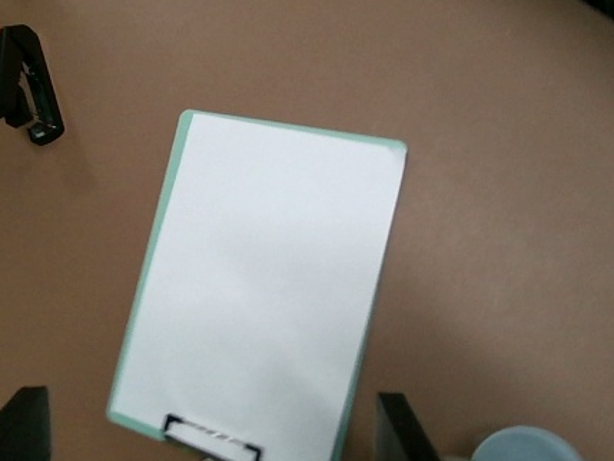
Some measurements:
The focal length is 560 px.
real distance point [382, 105] to point [12, 375]:
18.2 inches
point [361, 328] depth (from camera):
18.5 inches
point [538, 261] depth:
17.5 inches
point [229, 460] depth value:
19.0 inches
range point [325, 331] to point [229, 460]:
5.5 inches
